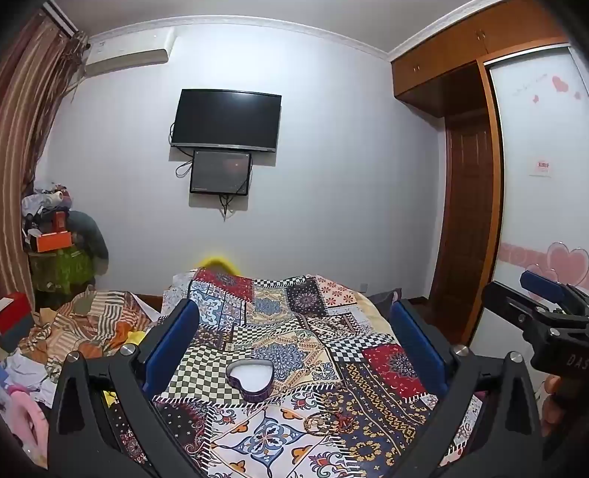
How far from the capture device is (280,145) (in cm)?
154.6

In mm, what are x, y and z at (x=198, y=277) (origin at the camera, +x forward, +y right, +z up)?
(821, -371, -148)

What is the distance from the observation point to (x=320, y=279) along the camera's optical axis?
40.53 inches

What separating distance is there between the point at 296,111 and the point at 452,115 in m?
1.649

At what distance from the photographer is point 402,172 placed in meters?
1.851

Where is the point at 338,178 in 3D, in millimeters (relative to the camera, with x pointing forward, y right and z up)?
(1700, 340, 467)

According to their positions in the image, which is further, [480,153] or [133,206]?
[480,153]

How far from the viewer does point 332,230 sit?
1758mm

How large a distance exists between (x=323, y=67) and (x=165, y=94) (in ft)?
4.182

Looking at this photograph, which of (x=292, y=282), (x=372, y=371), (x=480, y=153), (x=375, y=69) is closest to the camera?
(x=372, y=371)

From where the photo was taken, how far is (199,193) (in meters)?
1.460

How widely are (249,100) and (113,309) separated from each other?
1515 mm

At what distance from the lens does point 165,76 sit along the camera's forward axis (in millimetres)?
1207

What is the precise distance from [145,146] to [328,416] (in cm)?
176.9

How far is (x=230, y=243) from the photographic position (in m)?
1.571

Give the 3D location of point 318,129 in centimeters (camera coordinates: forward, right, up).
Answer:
(159.3, 17.9, 82.9)

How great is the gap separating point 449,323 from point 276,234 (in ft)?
5.889

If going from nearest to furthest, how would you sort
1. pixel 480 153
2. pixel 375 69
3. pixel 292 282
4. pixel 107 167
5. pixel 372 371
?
1. pixel 372 371
2. pixel 292 282
3. pixel 107 167
4. pixel 480 153
5. pixel 375 69

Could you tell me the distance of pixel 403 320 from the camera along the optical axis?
3.86 inches

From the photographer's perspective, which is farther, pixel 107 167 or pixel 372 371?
pixel 107 167

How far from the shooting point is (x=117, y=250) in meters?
1.339

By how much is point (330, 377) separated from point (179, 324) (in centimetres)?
40.3
